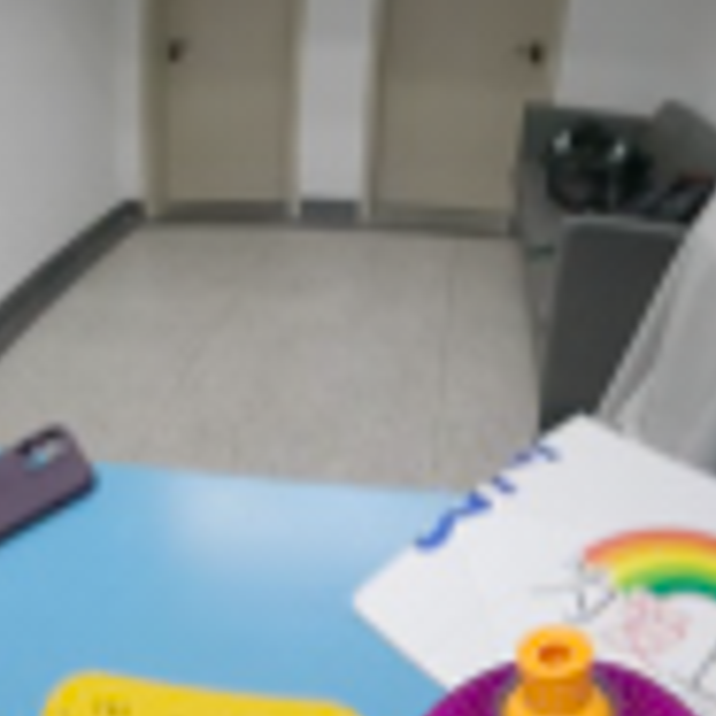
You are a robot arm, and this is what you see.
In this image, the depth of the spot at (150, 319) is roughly 254.0 centimetres.
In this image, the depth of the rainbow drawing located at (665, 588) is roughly 31.6 centimetres.
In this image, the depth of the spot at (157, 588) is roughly 35.3 centimetres.
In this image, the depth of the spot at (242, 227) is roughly 340.4 centimetres.
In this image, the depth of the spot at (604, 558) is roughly 34.4 centimetres.
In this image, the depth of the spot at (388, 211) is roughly 346.7 centimetres.
